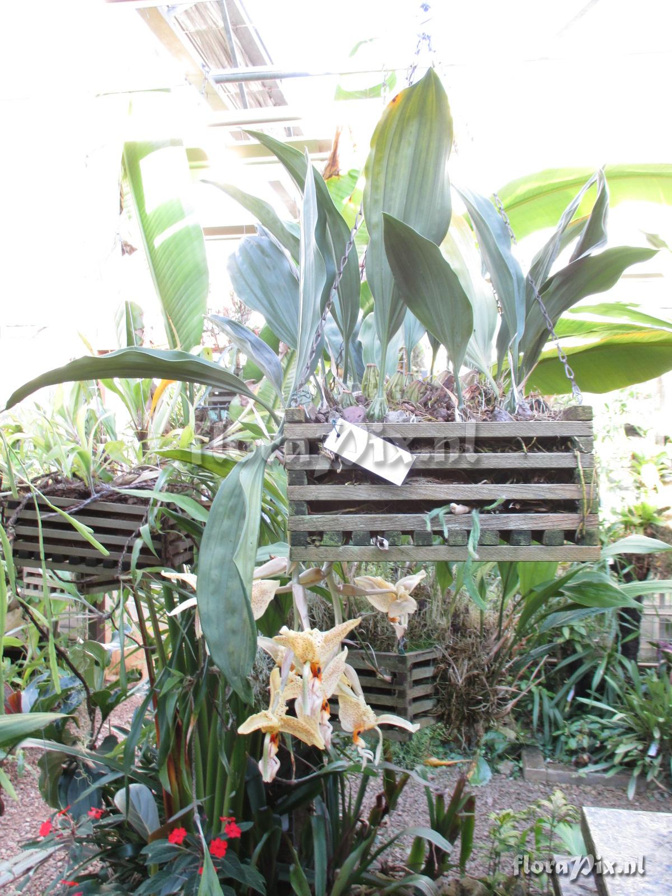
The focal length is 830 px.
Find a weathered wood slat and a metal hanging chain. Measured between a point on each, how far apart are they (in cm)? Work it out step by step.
Weathered wood slat: pixel (452, 428), depth ~ 81.8 cm
Metal hanging chain: pixel (543, 309), depth ~ 89.3 cm
Offset in the image plane ~ 16.9 cm
Depth offset = 89.3 - 81.8 = 7.5 cm
Distance = sqrt(offset in the image plane**2 + depth offset**2) = sqrt(16.9**2 + 7.5**2) = 18.5 cm
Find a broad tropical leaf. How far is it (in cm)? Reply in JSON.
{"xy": [407, 186], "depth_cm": 84.6}
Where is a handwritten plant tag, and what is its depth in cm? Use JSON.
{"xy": [369, 452], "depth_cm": 79.9}
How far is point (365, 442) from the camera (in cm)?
79.9
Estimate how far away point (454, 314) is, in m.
0.83
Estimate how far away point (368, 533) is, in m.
0.83
